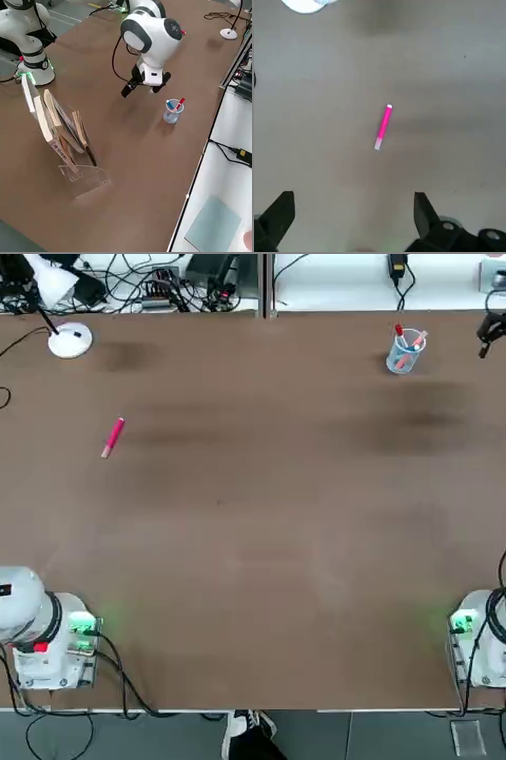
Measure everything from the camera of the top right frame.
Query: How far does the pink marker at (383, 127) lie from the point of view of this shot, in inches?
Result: Its depth is about 22.6 inches.
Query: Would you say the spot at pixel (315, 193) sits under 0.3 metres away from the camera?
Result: No.
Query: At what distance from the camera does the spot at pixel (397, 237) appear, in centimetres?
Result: Maybe 68.2 centimetres.
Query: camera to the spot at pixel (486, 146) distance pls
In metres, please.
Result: That's 0.625 metres.
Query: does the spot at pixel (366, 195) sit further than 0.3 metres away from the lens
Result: Yes.
